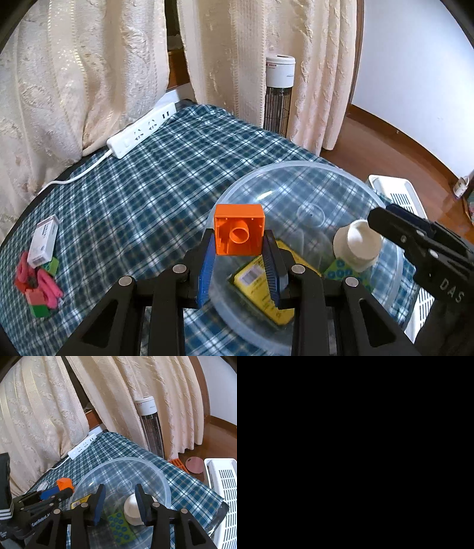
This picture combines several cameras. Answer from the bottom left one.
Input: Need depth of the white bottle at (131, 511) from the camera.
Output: 13.3 cm
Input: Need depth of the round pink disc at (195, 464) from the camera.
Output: 87.3 cm
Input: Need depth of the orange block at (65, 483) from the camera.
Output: 15.9 cm
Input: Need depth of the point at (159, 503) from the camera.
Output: 7.0 cm
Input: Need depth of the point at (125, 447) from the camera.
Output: 34.2 cm
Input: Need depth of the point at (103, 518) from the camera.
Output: 16.5 cm
